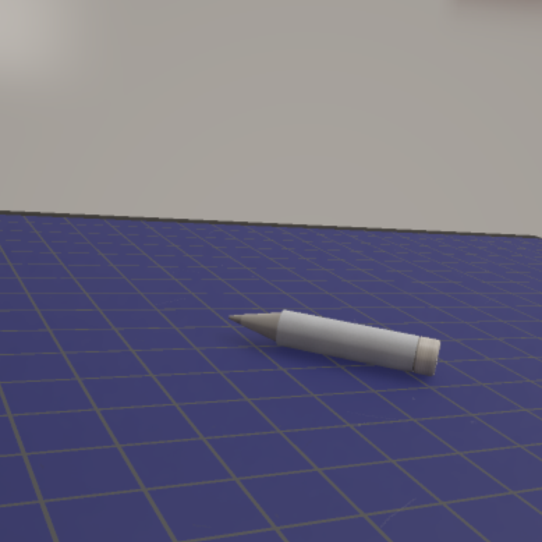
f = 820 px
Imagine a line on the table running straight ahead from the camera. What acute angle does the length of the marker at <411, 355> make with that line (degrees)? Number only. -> 76
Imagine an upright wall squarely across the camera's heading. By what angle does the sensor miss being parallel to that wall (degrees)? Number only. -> 13
